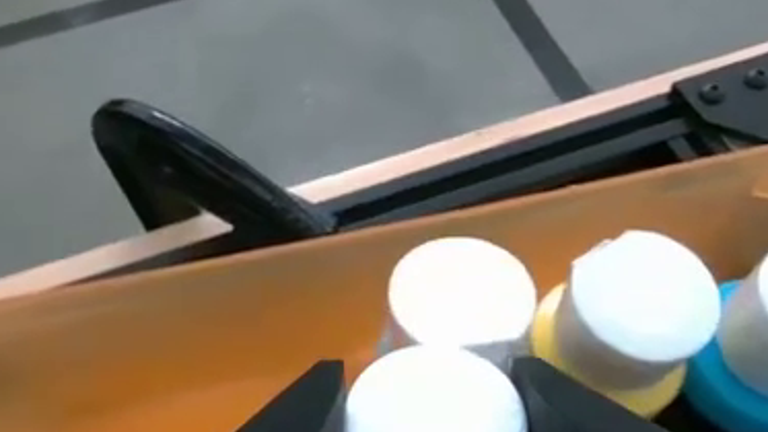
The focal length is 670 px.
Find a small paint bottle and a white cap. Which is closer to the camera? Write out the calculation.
Small paint bottle: pixel (629, 317), depth ~ 12.3 cm
White cap: pixel (435, 410), depth ~ 9.4 cm
Comparison: 9.4 < 12.3
Closer to the camera: white cap
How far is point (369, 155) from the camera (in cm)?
132.5
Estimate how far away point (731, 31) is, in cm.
149.6
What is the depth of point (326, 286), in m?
0.188
